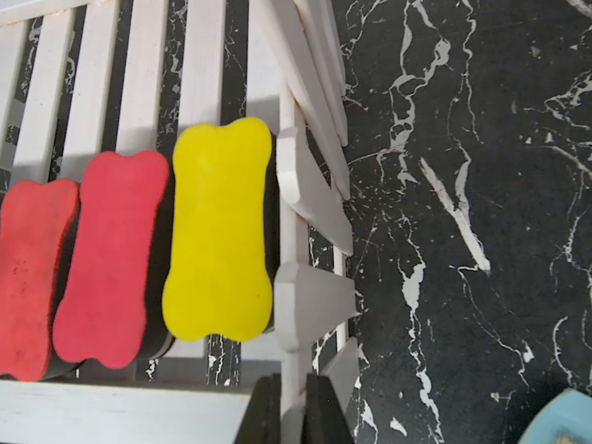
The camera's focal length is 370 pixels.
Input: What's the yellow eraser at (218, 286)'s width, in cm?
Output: 3.3
